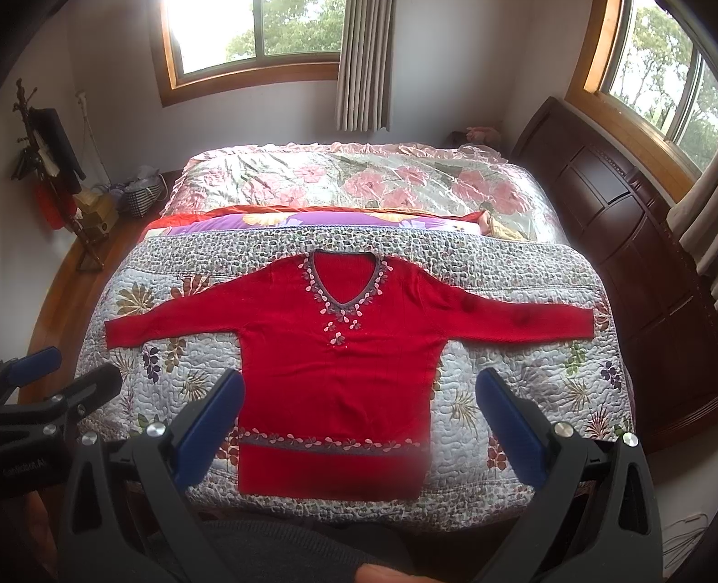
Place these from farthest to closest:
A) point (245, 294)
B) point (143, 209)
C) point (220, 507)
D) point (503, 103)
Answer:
point (503, 103) > point (143, 209) > point (245, 294) > point (220, 507)

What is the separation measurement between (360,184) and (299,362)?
228.4cm

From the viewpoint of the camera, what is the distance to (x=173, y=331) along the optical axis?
595mm

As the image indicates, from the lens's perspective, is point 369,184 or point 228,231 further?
point 369,184

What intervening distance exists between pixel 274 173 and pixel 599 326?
8.930 feet

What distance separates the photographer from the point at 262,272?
69.7cm

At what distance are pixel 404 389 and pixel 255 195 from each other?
2267 mm

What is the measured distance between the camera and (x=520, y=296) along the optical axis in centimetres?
66.1

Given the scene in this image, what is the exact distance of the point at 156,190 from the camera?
215.8 centimetres

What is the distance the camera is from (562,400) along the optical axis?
1.623ft

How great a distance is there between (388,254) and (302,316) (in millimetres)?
263

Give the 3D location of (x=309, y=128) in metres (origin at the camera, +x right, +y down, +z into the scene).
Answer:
(-0.645, -2.115, 3.147)

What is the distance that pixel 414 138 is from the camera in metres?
3.602

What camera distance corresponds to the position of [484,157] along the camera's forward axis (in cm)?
304.5

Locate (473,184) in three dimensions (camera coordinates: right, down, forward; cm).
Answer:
(123.3, -116.1, 267.6)

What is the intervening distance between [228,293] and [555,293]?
900mm

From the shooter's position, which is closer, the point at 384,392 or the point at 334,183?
the point at 384,392

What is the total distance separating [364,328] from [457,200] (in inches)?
89.65

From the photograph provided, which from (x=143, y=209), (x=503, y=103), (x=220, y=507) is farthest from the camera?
(x=503, y=103)

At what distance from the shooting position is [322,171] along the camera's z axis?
256.1cm

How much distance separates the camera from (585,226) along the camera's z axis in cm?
222.3

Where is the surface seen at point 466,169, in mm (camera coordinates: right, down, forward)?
(1215, -1387, 2791)

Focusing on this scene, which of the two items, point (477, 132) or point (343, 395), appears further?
point (477, 132)
